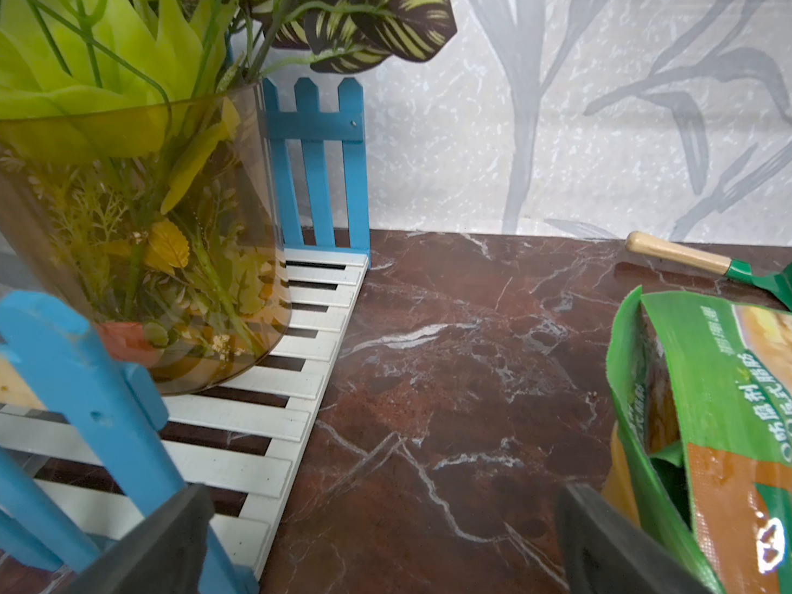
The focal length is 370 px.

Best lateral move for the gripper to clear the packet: left.
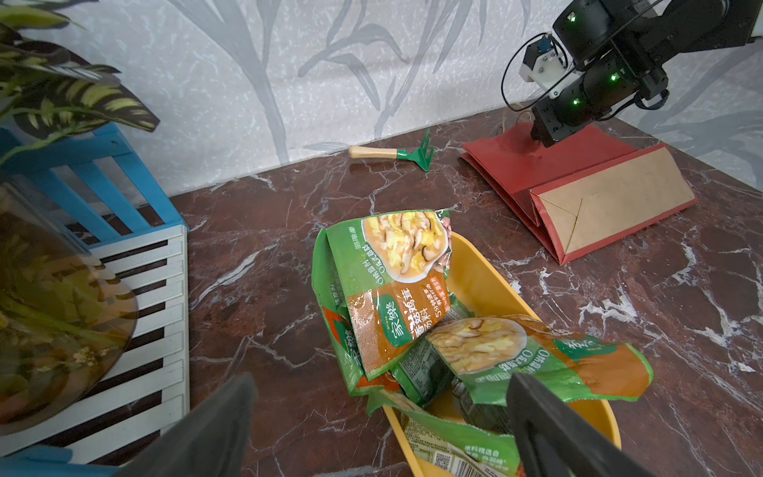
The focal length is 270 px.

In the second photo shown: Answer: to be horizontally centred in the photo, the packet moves left.
